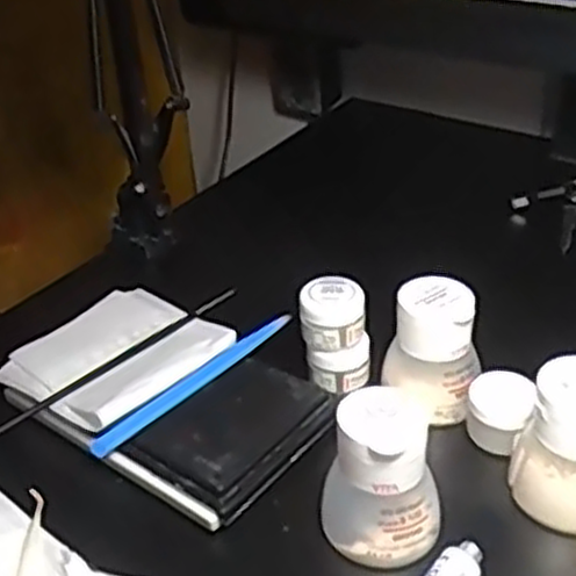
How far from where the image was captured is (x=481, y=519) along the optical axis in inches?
17.23

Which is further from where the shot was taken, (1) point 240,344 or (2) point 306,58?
(2) point 306,58

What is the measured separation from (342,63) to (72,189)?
0.267 metres

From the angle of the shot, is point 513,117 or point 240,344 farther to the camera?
point 513,117

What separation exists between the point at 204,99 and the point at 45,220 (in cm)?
23.4

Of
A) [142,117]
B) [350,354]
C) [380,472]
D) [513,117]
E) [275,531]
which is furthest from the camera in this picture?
[513,117]

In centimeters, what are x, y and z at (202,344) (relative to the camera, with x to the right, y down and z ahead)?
(-4.7, 3.0, 47.5)

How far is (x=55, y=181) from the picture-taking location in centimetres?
73.6

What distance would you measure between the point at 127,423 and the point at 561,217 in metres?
0.340

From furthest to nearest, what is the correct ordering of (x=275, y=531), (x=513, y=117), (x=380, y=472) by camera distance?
(x=513, y=117)
(x=275, y=531)
(x=380, y=472)

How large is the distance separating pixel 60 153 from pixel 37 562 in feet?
1.363

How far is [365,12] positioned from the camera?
0.677 metres

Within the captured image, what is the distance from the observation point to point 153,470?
417mm

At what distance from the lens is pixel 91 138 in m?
0.702

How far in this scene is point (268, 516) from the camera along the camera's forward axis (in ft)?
1.338

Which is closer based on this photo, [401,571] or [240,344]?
[401,571]

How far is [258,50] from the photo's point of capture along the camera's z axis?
2.717 feet

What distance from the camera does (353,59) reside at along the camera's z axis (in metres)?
0.783

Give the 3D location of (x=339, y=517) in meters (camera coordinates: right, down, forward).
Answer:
(0.022, 0.100, 0.398)

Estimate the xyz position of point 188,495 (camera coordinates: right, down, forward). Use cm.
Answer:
(-4.6, 9.4, 40.4)

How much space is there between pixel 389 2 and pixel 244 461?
392mm

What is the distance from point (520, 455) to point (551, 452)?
19mm

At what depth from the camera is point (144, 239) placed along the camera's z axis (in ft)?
2.013
